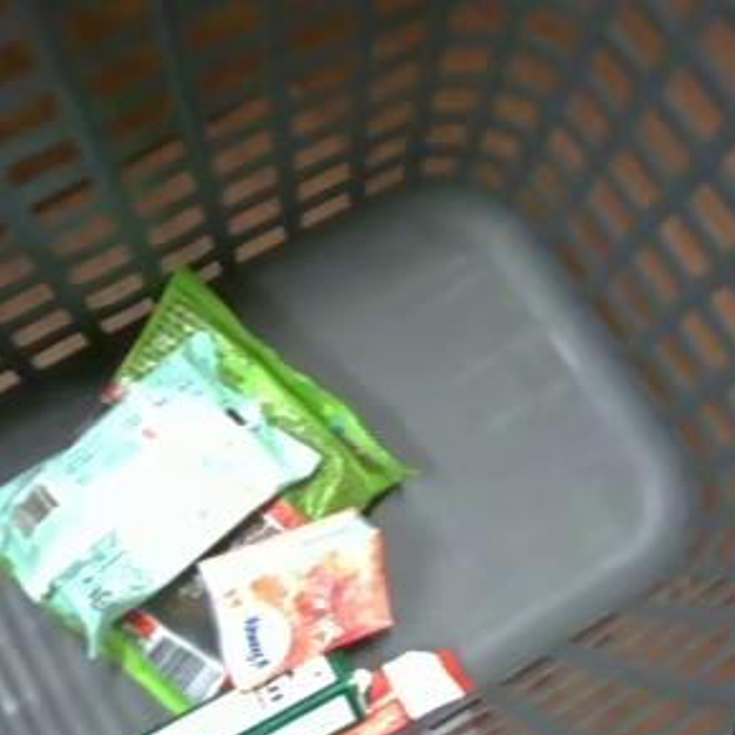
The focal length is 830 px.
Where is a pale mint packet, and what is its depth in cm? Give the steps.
Location: (107, 518)
Edges: (24, 585), (248, 398)
Span in pixels = √((248 - 24)² + (585 - 398)²) = 292 px
Physical span ≈ 12.1 cm
Depth = focal length · physical span / span in pixels = 830 · 12.1 / 292 = 34.4 cm
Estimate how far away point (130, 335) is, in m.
0.39
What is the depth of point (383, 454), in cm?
37.0
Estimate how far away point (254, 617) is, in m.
0.33
